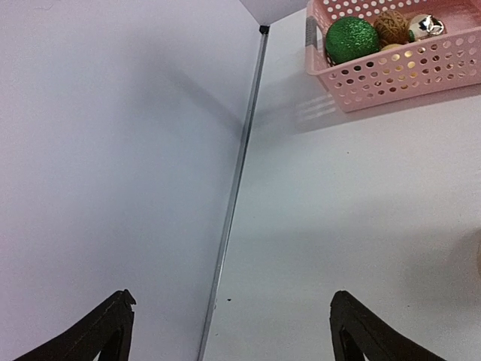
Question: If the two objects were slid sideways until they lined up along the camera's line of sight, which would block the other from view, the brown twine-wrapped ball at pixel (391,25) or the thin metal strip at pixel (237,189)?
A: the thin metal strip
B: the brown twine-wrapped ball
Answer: B

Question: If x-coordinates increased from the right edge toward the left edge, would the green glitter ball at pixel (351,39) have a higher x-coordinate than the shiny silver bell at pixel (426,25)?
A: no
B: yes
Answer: B

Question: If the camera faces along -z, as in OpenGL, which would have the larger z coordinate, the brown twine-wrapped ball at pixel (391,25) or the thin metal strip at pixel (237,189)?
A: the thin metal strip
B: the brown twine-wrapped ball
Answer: B

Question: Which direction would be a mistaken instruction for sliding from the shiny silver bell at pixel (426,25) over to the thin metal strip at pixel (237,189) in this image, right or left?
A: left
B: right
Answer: B

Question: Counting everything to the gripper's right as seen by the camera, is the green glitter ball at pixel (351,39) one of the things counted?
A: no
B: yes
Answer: B

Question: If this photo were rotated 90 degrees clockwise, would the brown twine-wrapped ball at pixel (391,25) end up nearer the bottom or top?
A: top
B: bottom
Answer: B

